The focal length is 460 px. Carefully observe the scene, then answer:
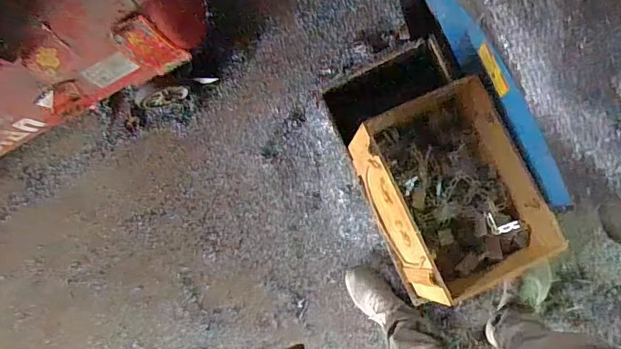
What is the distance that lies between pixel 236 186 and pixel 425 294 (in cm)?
68.3

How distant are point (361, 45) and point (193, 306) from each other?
957 millimetres

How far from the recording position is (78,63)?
3.456ft

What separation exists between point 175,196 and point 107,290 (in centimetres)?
37.7

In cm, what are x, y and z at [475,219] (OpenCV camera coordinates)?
(34.1, 9.2, 94.9)

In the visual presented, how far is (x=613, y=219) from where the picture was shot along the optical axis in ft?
3.207

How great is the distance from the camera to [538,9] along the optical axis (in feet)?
2.072

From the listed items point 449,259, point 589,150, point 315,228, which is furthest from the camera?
point 315,228

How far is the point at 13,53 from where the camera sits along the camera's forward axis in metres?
0.974

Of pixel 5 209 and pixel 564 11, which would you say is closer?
pixel 564 11

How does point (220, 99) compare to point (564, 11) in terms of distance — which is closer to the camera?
point (564, 11)

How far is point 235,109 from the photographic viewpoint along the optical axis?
1441mm

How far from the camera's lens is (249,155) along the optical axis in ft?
4.696

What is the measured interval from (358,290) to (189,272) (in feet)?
1.761

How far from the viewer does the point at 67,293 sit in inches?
64.86

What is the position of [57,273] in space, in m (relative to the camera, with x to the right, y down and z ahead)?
(-0.886, 0.346, 1.610)

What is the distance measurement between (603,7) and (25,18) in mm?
1040

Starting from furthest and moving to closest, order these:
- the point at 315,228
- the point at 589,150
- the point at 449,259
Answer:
the point at 315,228, the point at 449,259, the point at 589,150

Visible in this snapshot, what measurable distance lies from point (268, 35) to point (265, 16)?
0.061 m

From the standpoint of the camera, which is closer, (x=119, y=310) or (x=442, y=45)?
(x=442, y=45)

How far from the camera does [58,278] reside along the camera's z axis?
1636mm

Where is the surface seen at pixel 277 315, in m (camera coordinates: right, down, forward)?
(-0.101, 0.428, 1.396)

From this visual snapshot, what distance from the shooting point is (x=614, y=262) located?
1237mm
